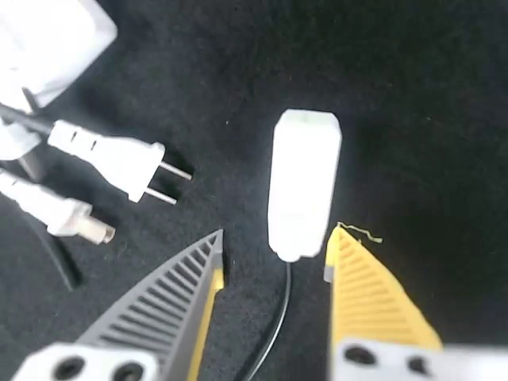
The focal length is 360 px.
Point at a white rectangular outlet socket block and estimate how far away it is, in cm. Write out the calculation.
Position in the image: (303, 175)
Edge pixels: (297, 259), (309, 110)
Size in pixels = √((309 − 297)² + (259 − 110)²) = 149 px
True size ≈ 5.6 cm
Distance from the camera = focal length × true size / size in pixels = 360 × 5.6 / 149 = 13.5 cm
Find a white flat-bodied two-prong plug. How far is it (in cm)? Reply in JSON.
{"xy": [112, 159], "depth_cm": 13.4}
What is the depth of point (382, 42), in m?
0.14
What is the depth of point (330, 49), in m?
0.14
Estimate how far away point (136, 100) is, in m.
0.15
